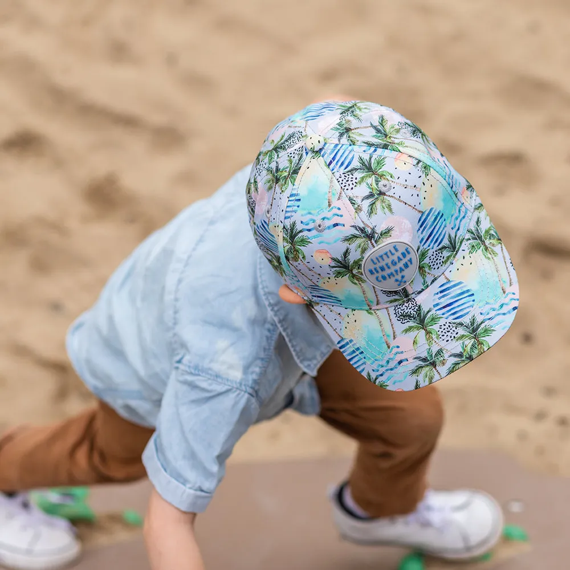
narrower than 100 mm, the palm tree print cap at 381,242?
no
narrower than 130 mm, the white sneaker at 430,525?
yes
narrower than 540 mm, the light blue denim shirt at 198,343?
yes
